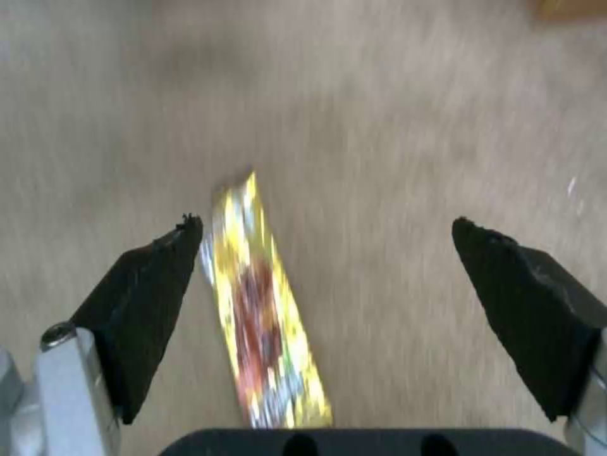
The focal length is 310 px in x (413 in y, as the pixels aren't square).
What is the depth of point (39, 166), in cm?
32.2
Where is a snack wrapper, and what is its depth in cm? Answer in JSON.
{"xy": [279, 387], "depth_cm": 27.8}
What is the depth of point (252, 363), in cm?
28.4
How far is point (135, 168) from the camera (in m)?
0.341
